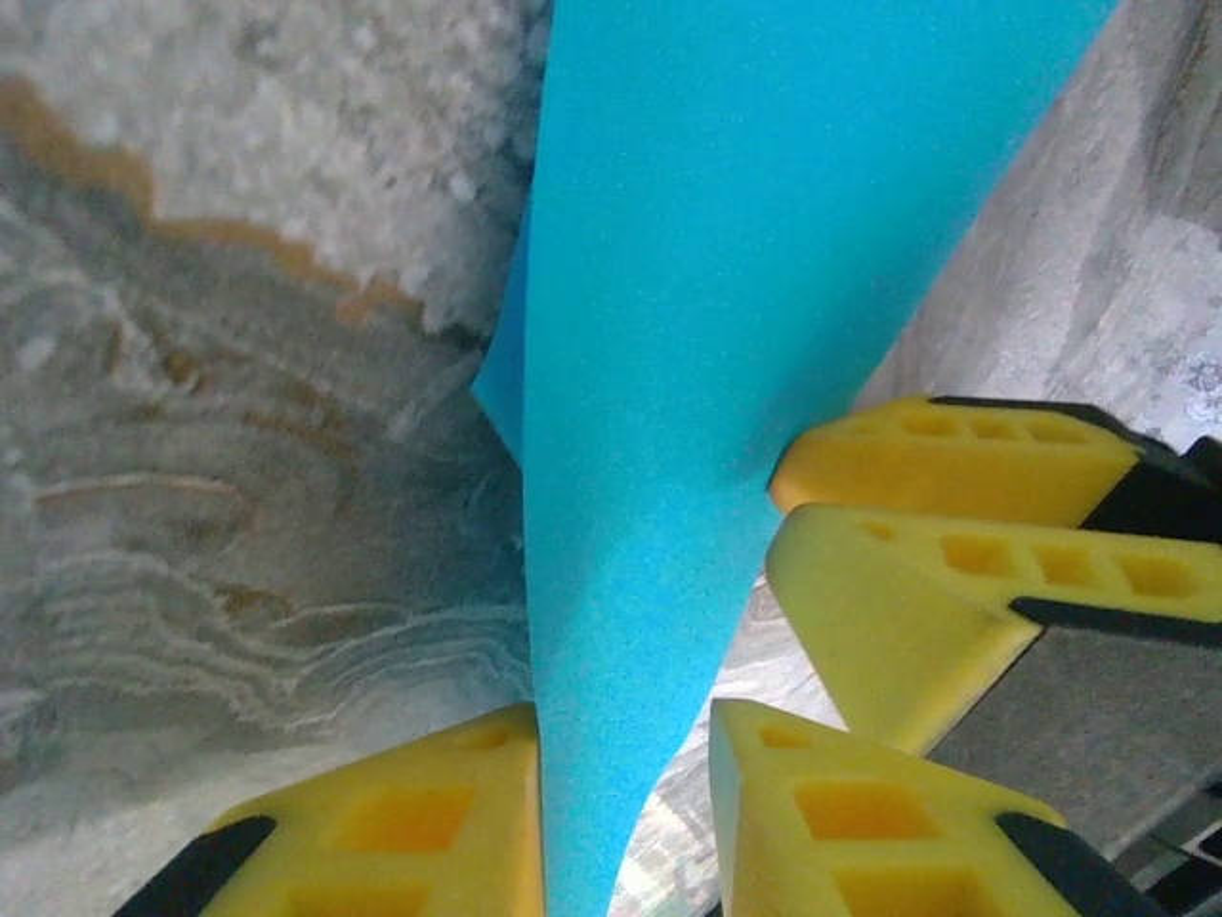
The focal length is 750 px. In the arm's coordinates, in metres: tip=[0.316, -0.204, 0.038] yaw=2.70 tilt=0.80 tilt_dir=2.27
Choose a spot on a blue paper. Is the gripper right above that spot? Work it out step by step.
Blue paper: at (760, 172)
Where the gripper would land: (542, 651)
Error right in the picture ~ 0.039 m
Error up in the picture ~ 0.054 m
Picture right, in the arm's axes = (cos(yaw), sin(yaw)) = (cos(2.70), sin(2.70)) = (-0.904, 0.427)
Picture up, in the arm's axes = (-sin(yaw), cos(yaw)) = (-0.427, -0.904)
Move = error right * picture right + error up * picture up = 0.039 * (-0.904, 0.427) + 0.054 * (-0.427, -0.904) = (-0.058, -0.032) m
Goal = tip + move = (0.316, -0.204) + (-0.058, -0.032) = (0.258, -0.236) m
Length of the move = sqrt((-0.058)**2 + (-0.032)**2) = 0.066 m
Lined up (within 0.02 m)? 0.066 >= 0.02, so no
